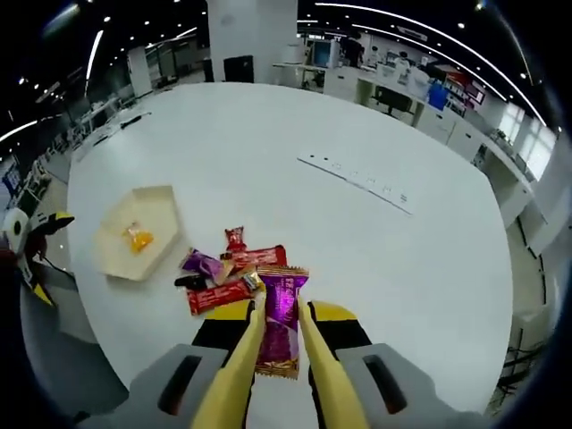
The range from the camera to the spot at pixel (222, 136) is 20 inches.
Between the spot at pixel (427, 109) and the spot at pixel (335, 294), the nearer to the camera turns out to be the spot at pixel (335, 294).
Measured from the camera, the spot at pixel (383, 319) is 8 inches away.
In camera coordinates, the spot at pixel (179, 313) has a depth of 8 inches.
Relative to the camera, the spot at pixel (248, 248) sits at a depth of 11 inches.
